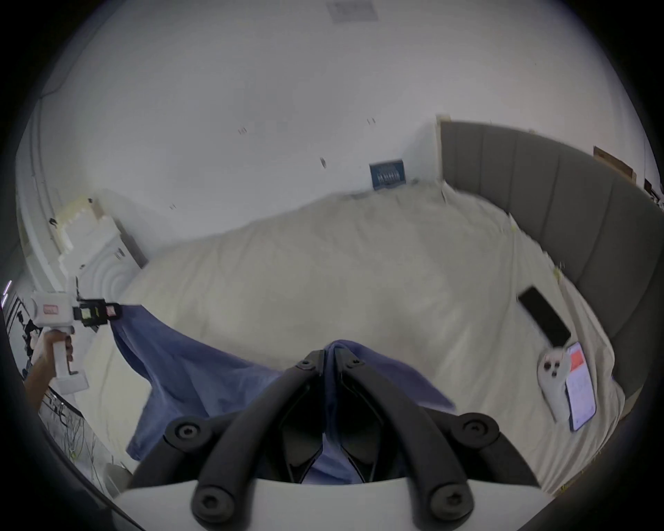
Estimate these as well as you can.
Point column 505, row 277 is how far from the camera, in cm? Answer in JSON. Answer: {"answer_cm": 31.9}
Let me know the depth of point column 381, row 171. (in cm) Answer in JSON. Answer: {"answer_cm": 91.8}
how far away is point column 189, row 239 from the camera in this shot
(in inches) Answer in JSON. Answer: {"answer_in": 43.1}
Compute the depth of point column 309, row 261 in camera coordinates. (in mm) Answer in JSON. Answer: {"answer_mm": 550}
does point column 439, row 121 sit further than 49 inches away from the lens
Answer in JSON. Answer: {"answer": false}
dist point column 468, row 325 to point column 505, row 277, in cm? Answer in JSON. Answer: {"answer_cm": 16.3}
